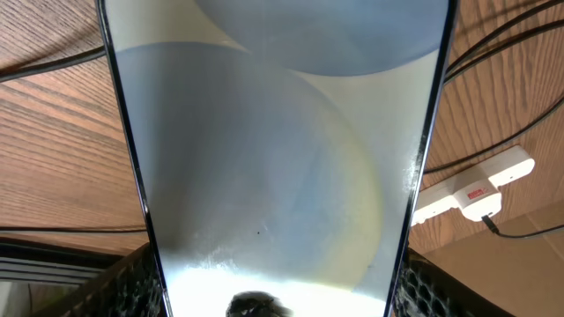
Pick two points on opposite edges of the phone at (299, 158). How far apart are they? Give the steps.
Real size ≈ 7.2 cm
Opposite edges: (131, 158), (425, 158)
Apparent size = 425 - 131 = 294 px
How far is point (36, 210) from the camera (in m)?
0.254
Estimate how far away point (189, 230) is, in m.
0.078
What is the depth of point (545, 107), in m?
0.316
